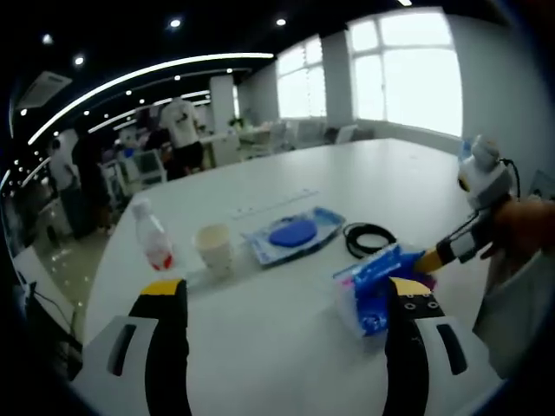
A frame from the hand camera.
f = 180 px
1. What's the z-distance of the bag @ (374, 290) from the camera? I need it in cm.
17.3 cm
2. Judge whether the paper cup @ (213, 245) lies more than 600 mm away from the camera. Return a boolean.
False
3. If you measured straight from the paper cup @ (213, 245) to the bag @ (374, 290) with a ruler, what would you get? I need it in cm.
23.7 cm
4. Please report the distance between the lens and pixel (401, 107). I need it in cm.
185.0 cm
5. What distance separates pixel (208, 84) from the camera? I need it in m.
4.581 m
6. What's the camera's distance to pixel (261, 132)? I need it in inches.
116.1 in
